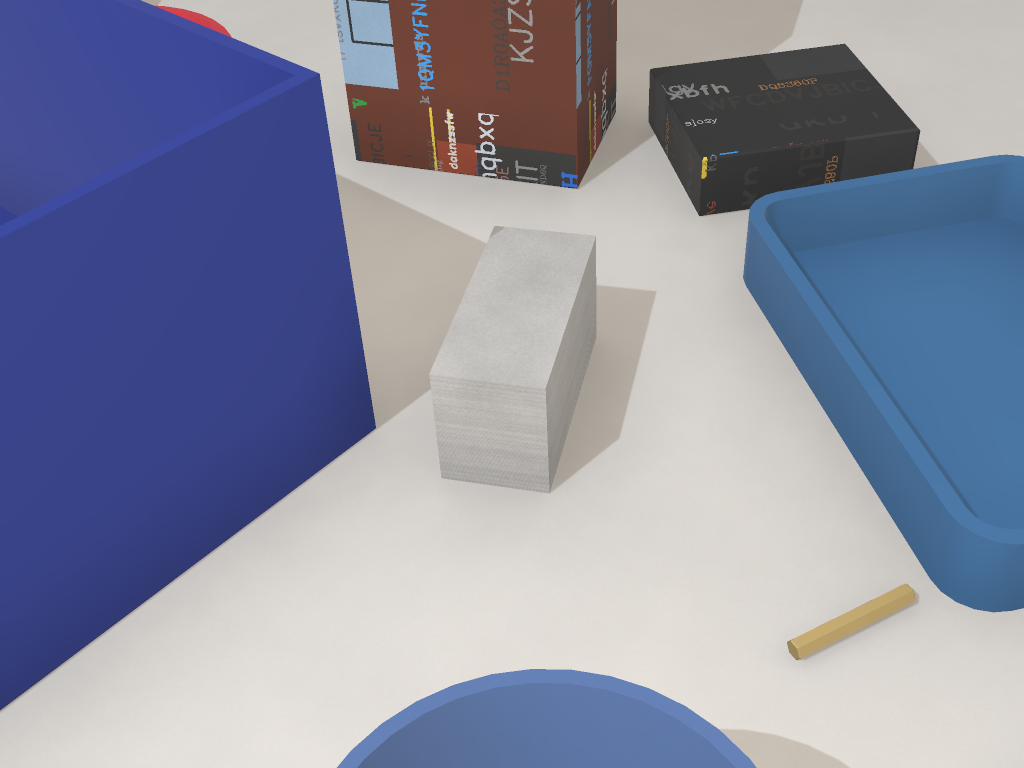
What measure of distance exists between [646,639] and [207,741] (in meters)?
0.112

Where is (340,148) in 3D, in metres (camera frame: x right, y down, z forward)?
(-0.071, -0.097, 0.519)

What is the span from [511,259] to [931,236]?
0.163 meters

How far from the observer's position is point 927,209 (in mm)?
445

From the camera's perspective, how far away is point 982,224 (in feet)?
1.481

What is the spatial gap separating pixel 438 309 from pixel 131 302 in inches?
6.01

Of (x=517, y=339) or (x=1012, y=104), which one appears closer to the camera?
(x=517, y=339)

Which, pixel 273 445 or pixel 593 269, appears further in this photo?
pixel 593 269

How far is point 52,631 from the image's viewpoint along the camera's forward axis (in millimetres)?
319

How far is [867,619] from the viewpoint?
32.1cm

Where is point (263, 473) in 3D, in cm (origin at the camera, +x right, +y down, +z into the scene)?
(-7.1, 2.5, 35.7)

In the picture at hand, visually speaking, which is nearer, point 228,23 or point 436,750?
point 436,750

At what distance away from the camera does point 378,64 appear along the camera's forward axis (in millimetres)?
477

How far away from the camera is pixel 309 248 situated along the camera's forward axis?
1.094 ft

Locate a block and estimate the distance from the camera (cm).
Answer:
[516,359], 34.8 cm

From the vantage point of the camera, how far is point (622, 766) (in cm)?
23.0

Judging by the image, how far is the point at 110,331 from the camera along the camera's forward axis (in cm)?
29.4

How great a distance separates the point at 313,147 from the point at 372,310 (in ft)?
0.395
